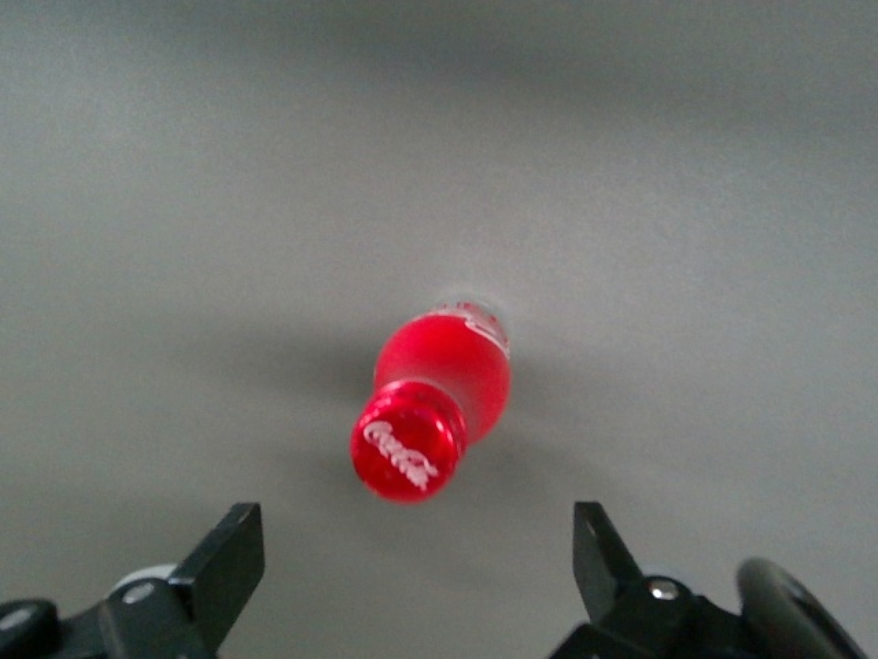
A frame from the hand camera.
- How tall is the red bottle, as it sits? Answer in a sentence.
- It stands 7.2 in high.
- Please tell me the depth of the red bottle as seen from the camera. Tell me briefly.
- 4.8 in or so.
